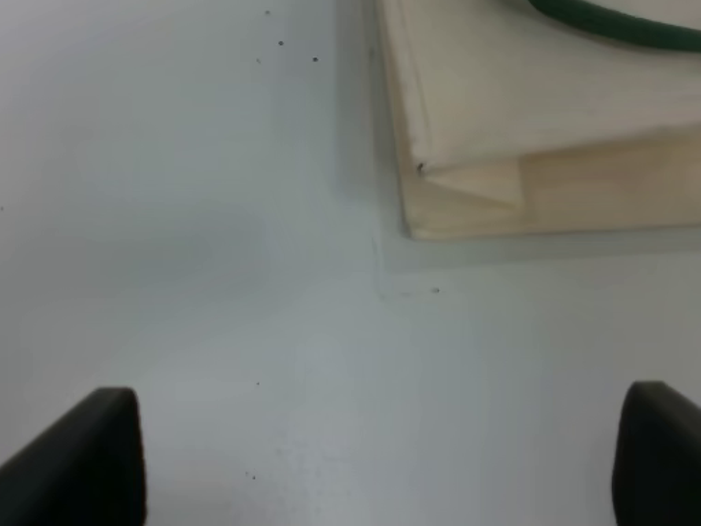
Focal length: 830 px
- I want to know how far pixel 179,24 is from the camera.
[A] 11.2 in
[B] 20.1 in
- [B]
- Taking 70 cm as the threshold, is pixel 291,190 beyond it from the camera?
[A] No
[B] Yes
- [A]
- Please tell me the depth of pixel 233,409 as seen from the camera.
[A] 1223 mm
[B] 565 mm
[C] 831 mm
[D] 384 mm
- [D]
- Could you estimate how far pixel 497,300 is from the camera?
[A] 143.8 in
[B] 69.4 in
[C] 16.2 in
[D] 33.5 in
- [C]
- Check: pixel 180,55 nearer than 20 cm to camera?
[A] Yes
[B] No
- [B]
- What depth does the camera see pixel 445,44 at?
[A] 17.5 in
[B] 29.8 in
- [A]
